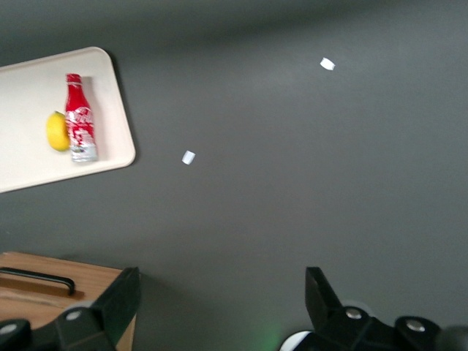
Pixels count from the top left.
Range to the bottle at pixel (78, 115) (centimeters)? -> 58.3 centimeters
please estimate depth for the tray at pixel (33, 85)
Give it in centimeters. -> 62.0 centimeters
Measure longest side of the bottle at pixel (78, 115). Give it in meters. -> 0.187 meters
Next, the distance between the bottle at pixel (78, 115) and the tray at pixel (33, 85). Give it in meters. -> 0.148 meters
